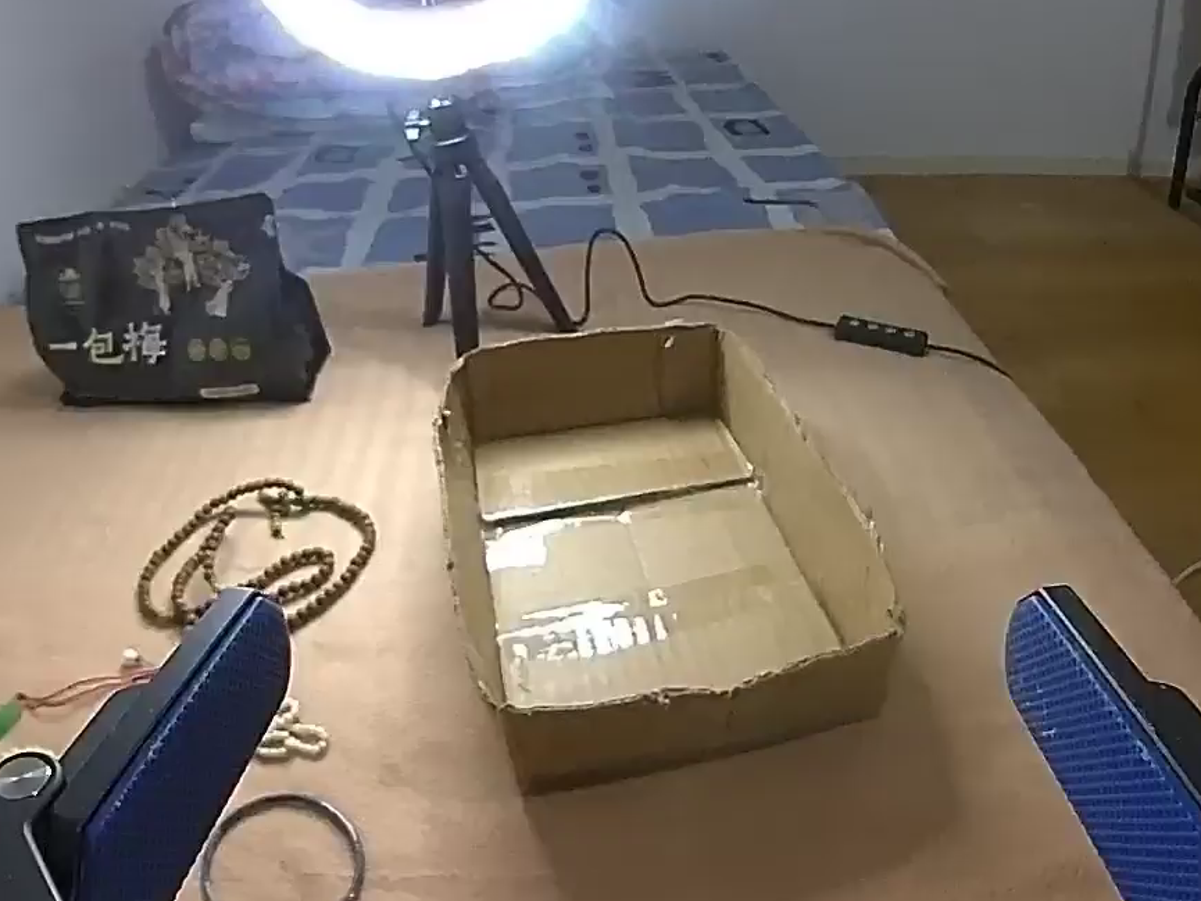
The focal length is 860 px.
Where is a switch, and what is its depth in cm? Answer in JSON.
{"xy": [882, 333], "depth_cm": 60.6}
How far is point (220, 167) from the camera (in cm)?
111.0
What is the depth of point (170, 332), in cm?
53.7
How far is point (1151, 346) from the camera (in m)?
1.233
